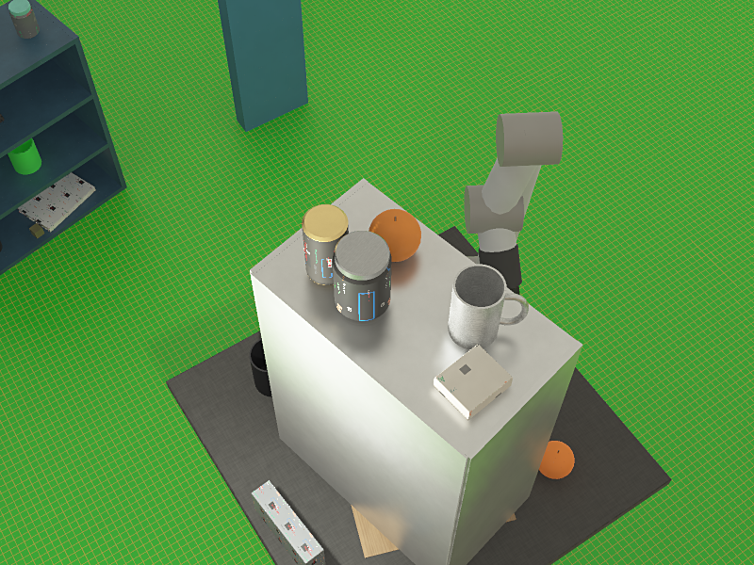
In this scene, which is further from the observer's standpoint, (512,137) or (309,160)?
(309,160)

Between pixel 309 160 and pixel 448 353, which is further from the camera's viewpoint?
pixel 309 160

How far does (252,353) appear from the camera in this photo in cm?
204.6

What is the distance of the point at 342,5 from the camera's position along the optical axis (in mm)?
3964

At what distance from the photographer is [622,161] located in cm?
354.6

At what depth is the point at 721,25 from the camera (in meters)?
3.914

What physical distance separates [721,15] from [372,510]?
284.9 cm

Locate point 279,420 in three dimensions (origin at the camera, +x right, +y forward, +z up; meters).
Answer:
(-0.187, 1.965, -0.265)

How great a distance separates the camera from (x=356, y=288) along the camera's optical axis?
1422mm

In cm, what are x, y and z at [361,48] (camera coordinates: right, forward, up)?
(-5.8, 383.7, 87.8)

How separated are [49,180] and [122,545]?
1.152 m

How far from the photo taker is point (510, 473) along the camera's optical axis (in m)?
1.674

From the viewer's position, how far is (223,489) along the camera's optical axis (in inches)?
113.67

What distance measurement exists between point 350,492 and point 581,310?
59.03 inches

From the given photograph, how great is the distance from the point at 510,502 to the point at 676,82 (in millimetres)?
2369

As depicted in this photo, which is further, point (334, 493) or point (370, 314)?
point (334, 493)

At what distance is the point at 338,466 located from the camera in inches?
73.53
